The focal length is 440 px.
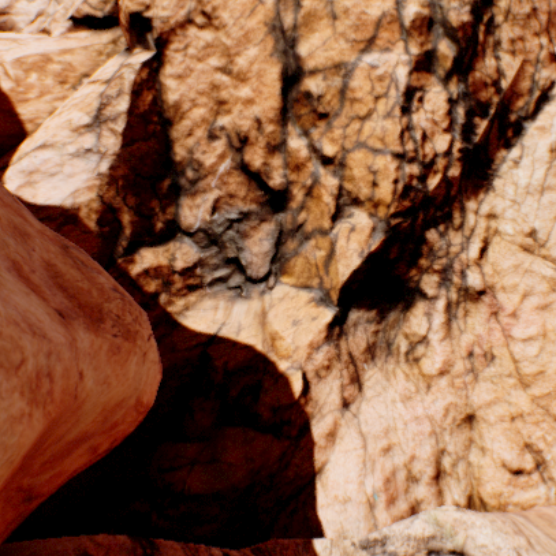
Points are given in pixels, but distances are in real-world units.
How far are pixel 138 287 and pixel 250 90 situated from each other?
827 cm

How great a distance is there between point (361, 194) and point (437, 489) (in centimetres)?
976

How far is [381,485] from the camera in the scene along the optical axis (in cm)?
1299

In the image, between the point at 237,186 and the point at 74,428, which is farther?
the point at 237,186

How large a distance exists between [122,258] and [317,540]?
10702 mm

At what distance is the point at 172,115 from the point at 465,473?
1673 centimetres

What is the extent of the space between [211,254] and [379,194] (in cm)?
734

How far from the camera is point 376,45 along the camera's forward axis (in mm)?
14288

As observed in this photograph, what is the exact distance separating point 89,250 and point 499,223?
1454 centimetres

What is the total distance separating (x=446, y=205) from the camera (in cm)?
1491

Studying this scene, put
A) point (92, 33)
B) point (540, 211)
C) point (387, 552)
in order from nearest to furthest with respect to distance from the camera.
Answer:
point (387, 552)
point (540, 211)
point (92, 33)

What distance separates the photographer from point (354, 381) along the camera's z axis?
15111mm

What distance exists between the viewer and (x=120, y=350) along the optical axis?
7.19 meters

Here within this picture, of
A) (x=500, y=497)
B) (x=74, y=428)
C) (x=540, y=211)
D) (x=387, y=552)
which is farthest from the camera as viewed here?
(x=540, y=211)

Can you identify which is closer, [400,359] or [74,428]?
[74,428]

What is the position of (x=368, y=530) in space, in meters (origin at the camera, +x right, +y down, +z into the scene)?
(2.54, 6.89, 12.19)

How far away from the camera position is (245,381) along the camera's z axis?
1463 cm

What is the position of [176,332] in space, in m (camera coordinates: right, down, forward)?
(-3.49, 1.88, 16.12)

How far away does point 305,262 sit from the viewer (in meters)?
16.4

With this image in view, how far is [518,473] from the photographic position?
1378 centimetres

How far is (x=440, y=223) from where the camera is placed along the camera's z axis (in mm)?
15040

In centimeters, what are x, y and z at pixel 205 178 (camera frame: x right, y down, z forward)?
(-279, -402, 1758)

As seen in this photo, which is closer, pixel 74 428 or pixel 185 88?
pixel 74 428
